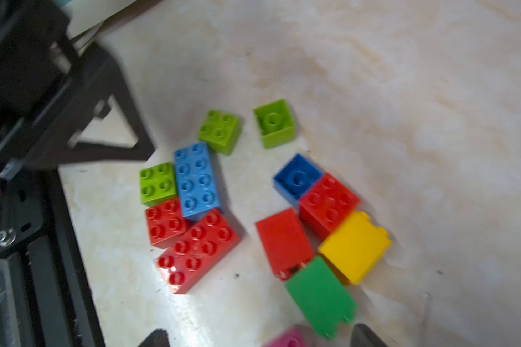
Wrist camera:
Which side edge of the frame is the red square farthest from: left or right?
right
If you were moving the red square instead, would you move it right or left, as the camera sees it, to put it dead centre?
right
